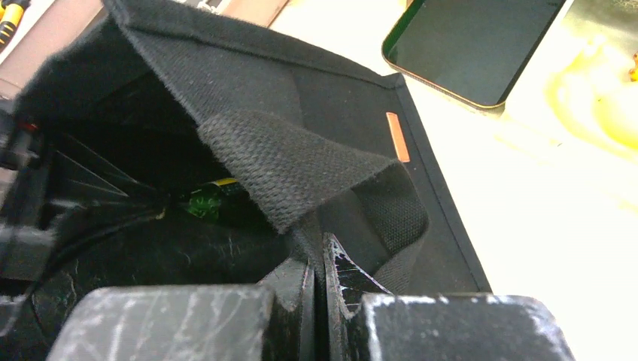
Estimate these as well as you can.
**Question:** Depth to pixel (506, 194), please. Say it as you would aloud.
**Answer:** thirty-nine centimetres

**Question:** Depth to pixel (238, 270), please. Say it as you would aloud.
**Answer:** thirty-six centimetres

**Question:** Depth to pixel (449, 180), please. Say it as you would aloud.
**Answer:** forty-one centimetres

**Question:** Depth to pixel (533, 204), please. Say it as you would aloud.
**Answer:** thirty-eight centimetres

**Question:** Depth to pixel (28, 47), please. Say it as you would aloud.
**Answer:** forty-two centimetres

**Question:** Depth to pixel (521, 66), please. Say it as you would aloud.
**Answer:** forty-two centimetres

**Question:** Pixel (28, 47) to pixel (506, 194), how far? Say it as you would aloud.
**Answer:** sixty-three centimetres

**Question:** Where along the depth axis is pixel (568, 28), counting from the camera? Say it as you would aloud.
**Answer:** forty centimetres

